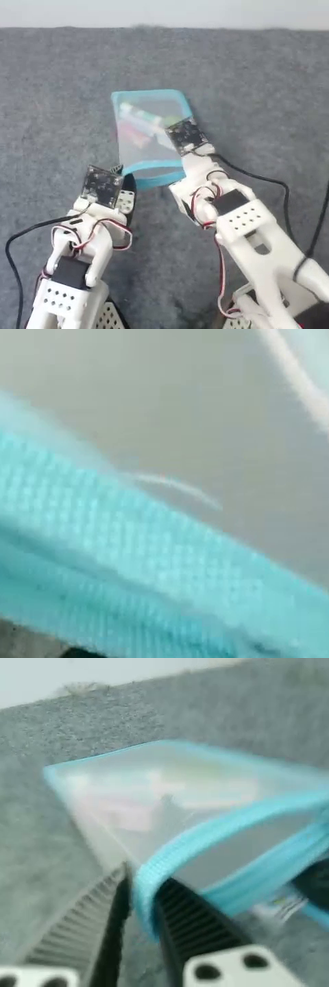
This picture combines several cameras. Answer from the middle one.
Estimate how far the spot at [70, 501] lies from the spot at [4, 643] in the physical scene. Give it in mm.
109mm.
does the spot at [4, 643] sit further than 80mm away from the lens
Yep.
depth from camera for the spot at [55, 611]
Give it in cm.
9.5cm.
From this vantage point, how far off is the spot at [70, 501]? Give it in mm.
83mm.
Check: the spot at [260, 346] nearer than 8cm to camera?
Nope.
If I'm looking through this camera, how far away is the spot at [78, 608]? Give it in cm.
9.4cm.
